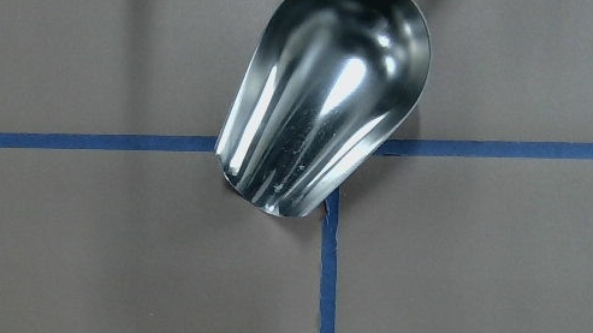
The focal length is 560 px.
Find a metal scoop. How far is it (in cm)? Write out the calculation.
Position in the image: (336, 75)
Endpoints: (267, 26), (416, 101)
Size in the image = sqrt((416 - 267)^2 + (101 - 26)^2) = 167 px
True size: about 9.6 cm
Distance = focal length * true size / size in the image = 560 * 9.6 / 167 = 32.2 cm
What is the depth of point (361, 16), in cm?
32.0
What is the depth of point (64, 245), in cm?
36.5
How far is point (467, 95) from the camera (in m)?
0.346
